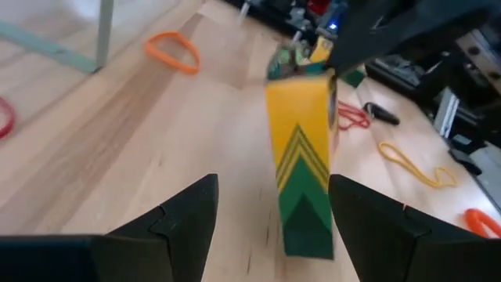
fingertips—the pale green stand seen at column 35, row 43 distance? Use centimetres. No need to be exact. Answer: 20
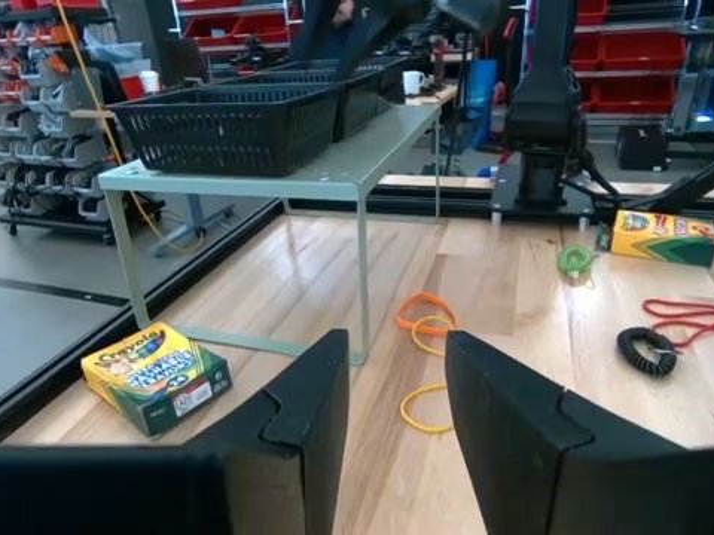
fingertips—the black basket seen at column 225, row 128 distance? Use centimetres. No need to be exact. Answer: 28
